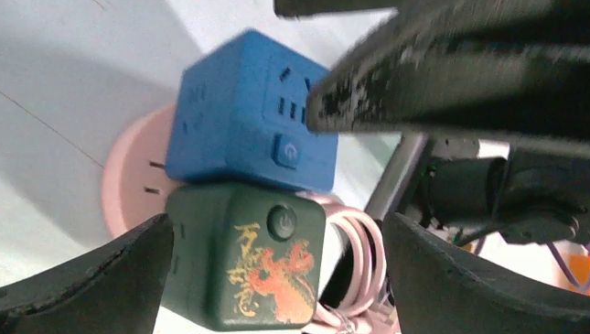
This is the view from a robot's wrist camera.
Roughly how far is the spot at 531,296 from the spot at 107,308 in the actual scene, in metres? I get 0.090 meters.
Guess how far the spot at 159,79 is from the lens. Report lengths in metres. Its depth is about 0.223 meters.
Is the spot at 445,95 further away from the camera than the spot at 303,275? no
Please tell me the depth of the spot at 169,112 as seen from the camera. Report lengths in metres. Looks like 0.196 meters.
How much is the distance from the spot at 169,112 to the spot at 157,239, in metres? Estimated: 0.087 meters.
